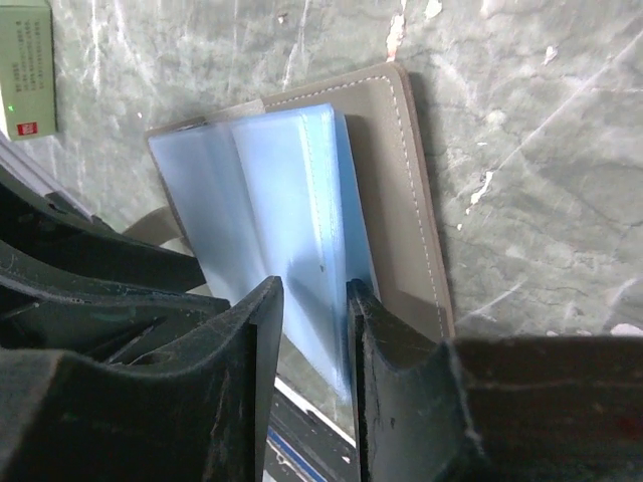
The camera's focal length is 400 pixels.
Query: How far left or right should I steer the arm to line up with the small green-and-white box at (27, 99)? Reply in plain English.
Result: I'd say 20.7 centimeters to the left.
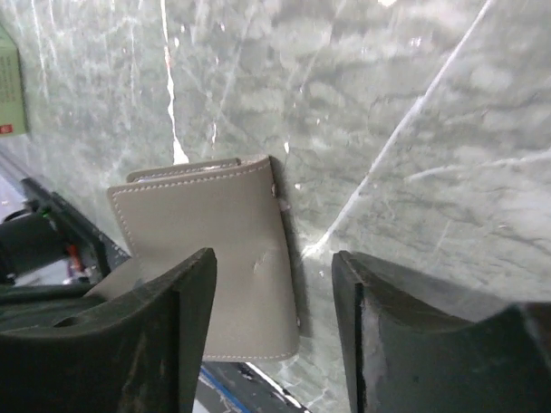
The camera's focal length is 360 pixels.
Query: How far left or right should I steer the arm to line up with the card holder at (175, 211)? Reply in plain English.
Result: I'd say 4.9 centimeters to the left.
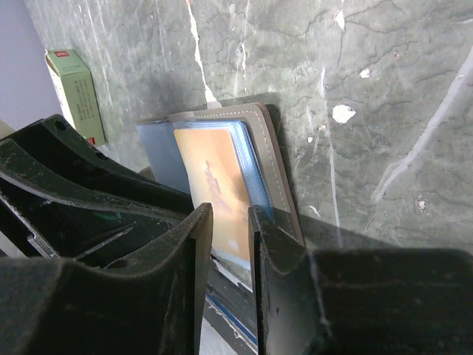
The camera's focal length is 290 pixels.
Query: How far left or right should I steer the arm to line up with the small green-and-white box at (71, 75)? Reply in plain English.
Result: I'd say 18.5 centimeters to the left.
